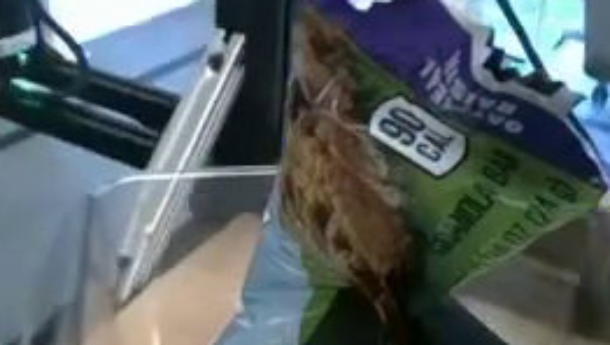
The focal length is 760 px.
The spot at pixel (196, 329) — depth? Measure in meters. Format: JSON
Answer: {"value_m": 0.367}
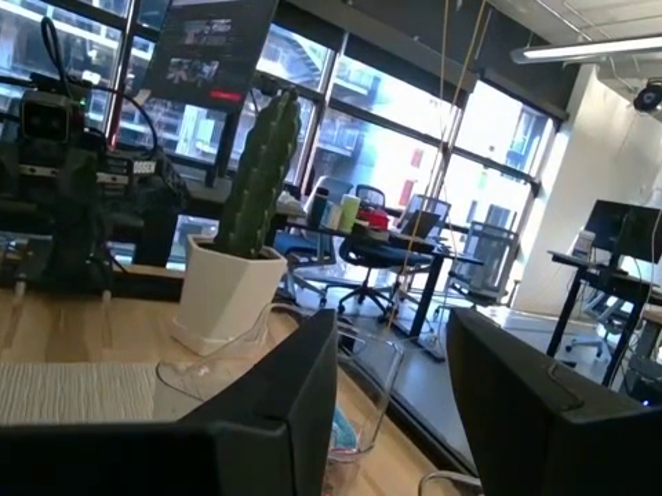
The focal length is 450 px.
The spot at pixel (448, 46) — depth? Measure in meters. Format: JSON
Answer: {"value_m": 3.800}
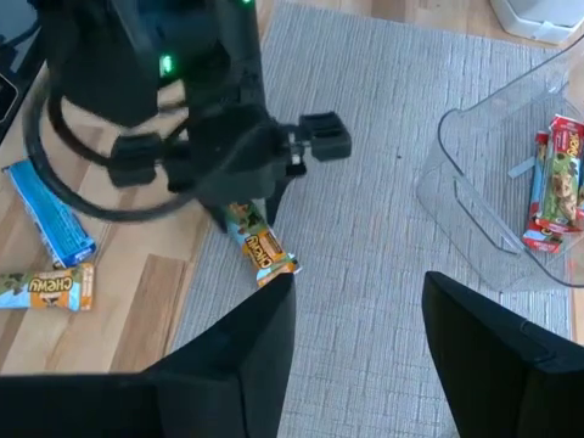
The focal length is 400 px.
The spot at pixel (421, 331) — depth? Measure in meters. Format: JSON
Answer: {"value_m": 0.359}
